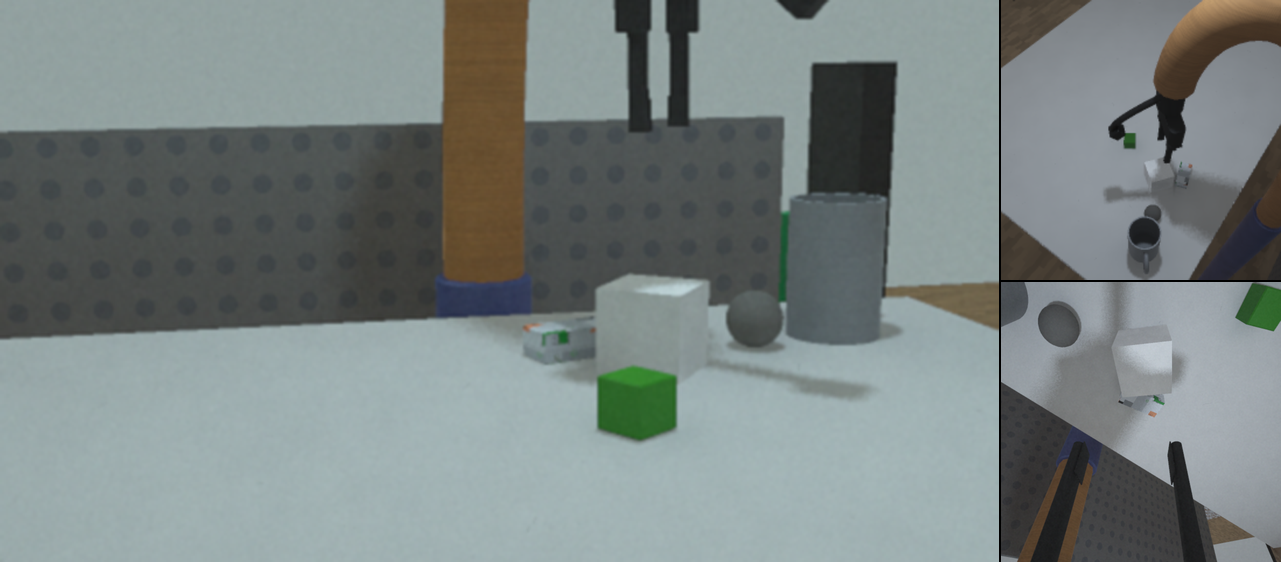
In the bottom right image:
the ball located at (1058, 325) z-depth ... 18.2 cm
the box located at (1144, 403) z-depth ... 26.8 cm
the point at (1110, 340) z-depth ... 23.0 cm
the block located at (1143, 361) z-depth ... 18.5 cm
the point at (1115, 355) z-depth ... 18.2 cm
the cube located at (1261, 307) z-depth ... 17.4 cm
